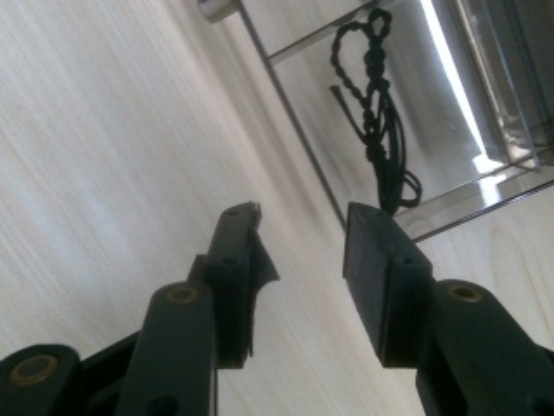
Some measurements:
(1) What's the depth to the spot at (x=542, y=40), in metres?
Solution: 0.167 metres.
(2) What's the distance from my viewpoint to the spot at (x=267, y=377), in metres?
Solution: 0.196 metres.
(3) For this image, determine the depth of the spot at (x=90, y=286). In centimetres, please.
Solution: 18.0 centimetres.
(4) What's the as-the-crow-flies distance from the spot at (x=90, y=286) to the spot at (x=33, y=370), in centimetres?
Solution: 13.9 centimetres.
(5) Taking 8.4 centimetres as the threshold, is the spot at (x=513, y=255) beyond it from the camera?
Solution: Yep.
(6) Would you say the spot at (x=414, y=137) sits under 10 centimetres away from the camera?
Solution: Nope.
